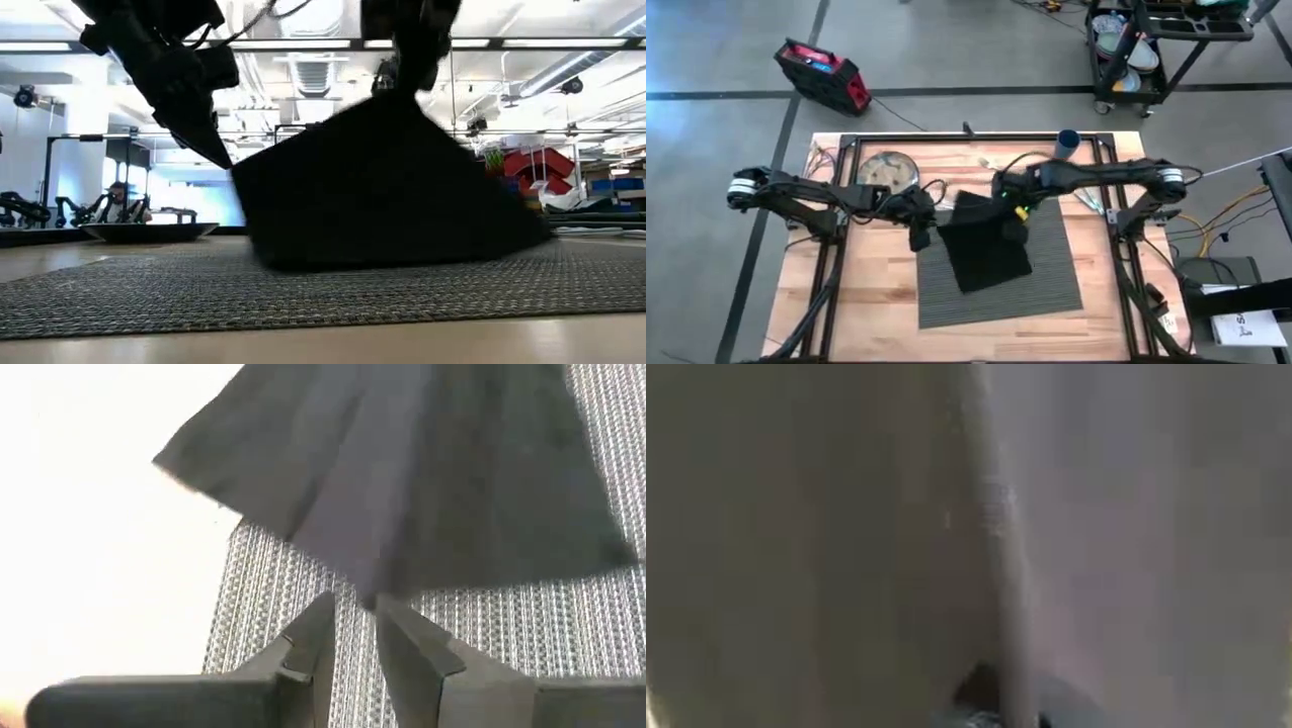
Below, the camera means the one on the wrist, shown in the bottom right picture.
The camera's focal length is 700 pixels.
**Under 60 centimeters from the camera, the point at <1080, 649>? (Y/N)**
Y.

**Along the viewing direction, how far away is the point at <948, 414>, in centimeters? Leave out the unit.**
27.4

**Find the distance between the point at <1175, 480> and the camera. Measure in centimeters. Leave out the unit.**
27.0

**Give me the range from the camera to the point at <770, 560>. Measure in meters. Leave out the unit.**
0.278

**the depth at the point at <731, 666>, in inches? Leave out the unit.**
10.9

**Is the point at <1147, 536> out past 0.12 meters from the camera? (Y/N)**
Y.

